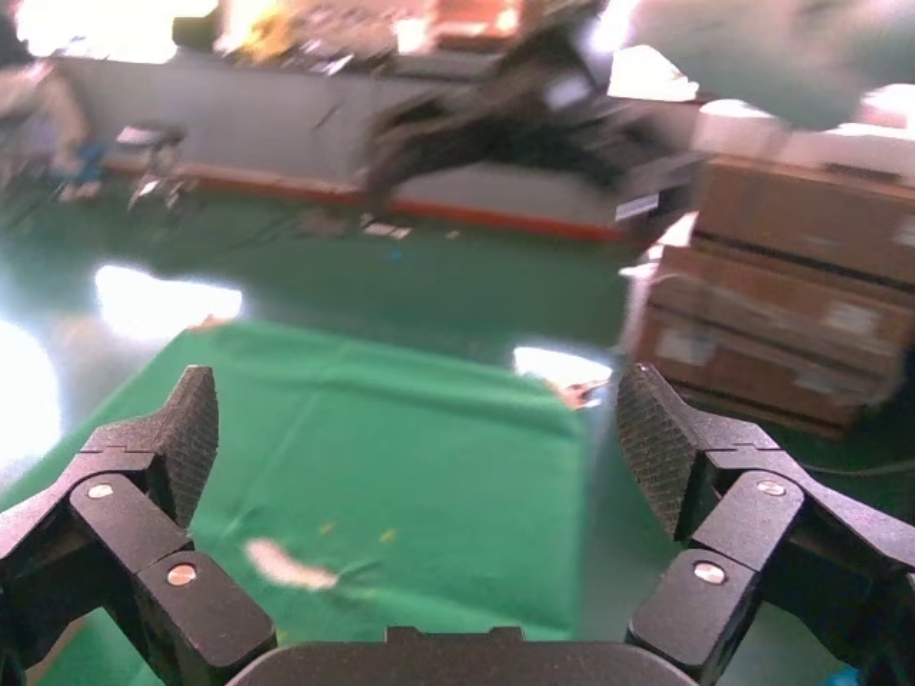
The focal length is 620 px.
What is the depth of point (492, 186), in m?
2.85
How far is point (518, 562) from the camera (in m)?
0.59
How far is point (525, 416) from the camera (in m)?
0.77
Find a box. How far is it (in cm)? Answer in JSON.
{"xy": [881, 235], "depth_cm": 139.4}
